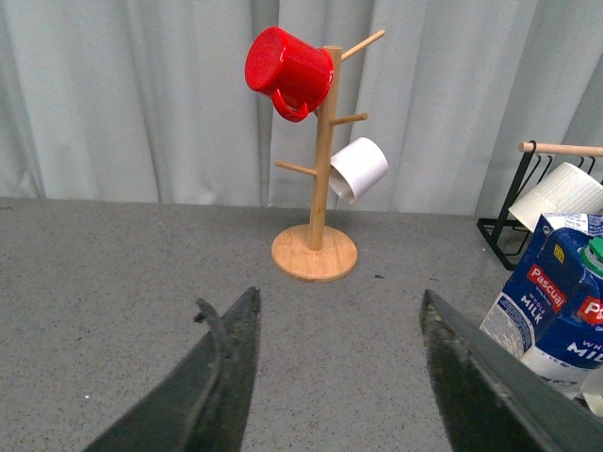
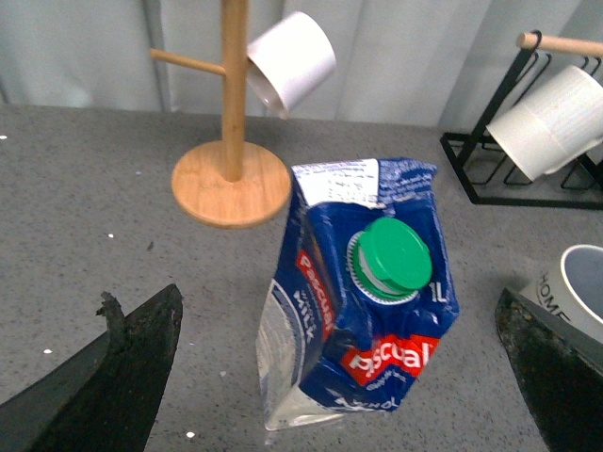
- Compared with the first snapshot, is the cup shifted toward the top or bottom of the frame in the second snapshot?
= top
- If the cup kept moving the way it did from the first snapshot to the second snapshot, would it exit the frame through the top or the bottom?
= the top
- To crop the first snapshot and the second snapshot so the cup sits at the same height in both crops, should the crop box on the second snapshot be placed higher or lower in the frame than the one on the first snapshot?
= higher
